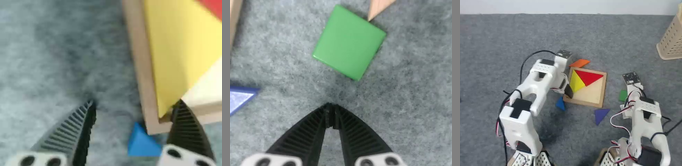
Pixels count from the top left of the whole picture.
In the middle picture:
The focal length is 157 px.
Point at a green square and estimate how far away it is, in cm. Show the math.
Pixel: (349, 41)
Edge pixels: (333, 68), (362, 18)
Size in pixels = √((362 − 333)² + (68 − 18)²) = 58 px
True size ≈ 3.4 cm
Depth = focal length × true size ÷ size in pixels = 157 × 3.4 ÷ 58 = 9.2 cm
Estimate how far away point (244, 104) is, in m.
0.103
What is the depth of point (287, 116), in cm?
11.7
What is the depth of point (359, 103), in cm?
11.6
